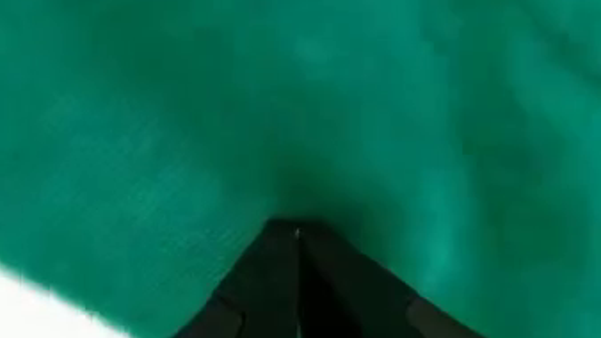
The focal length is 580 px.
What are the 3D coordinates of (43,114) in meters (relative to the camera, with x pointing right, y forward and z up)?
(-0.043, 0.092, 0.009)

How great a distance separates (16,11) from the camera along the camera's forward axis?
8.6cm

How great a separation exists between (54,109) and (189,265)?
0.121 ft

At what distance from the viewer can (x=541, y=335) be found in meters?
0.123

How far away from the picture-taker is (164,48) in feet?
0.303

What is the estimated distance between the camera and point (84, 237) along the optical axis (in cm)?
10.1

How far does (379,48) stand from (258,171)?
0.097 ft

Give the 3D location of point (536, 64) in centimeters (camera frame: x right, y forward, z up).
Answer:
(4.1, 10.4, 1.8)

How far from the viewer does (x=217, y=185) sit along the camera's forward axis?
10.2 cm

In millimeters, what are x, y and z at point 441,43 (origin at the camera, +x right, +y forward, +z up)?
(24, 100, 22)

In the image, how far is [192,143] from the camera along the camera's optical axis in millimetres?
98

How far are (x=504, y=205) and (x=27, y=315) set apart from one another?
92 millimetres

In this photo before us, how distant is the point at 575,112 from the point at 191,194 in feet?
0.232

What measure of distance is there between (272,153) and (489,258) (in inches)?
1.91

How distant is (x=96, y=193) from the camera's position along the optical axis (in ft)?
0.322

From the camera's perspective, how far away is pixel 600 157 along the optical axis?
11.2 centimetres

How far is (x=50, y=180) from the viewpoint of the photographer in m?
0.096

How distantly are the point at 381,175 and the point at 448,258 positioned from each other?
23mm
